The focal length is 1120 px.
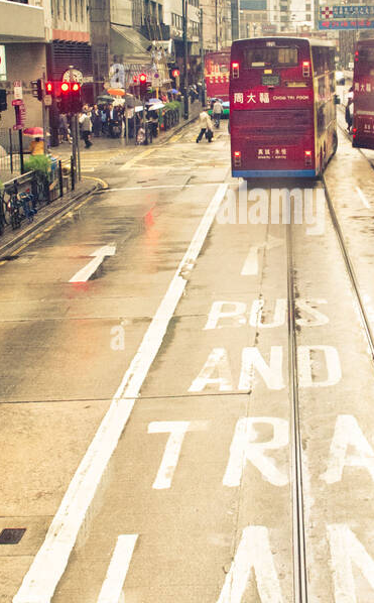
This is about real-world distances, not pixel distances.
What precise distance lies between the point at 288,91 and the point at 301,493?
23.0 meters

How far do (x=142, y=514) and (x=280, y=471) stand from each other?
1.50m

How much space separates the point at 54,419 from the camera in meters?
12.6

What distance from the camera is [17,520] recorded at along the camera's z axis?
9.95 m

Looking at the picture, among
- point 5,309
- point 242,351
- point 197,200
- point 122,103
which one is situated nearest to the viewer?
point 242,351

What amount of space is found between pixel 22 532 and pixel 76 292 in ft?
33.8

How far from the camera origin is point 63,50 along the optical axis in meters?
61.5

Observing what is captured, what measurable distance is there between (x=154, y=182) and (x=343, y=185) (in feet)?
22.1

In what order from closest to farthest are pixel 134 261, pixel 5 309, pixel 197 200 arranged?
pixel 5 309 → pixel 134 261 → pixel 197 200

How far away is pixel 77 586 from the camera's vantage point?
864cm

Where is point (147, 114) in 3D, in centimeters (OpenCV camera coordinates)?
(-201, -963, 5752)

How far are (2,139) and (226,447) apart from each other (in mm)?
41814

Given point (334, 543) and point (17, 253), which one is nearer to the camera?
point (334, 543)

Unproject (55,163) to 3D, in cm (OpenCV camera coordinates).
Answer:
(-417, -440, 3598)

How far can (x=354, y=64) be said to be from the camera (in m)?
41.9

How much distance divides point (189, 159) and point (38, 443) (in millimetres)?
34934

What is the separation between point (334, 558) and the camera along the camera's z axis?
28.8 ft

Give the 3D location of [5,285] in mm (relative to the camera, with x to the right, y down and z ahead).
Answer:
(-3324, -297, 20907)

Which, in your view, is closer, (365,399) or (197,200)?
(365,399)

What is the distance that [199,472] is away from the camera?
425 inches

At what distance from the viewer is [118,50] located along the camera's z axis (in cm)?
7267

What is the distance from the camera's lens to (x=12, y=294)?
19968mm

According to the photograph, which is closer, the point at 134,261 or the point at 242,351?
the point at 242,351
